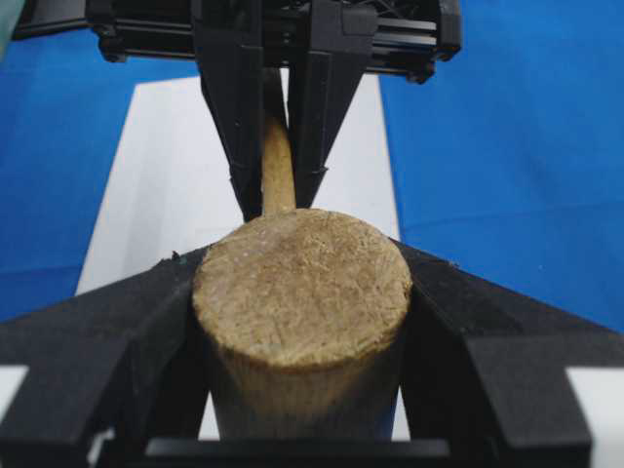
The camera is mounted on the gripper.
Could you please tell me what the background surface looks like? It is a bright blue surface with a white rectangular area on it.
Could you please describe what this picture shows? A round, light-brown wooden object with a narrow handle-like piece is held among black gripper parts, with a blue surface and a white rectangular area behind it.
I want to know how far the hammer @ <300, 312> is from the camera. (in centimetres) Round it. 11
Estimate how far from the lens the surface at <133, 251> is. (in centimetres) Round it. 45
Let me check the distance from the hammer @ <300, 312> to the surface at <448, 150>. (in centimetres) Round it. 38
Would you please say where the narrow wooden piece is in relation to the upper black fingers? The narrow wooden piece is between the upper black fingers.
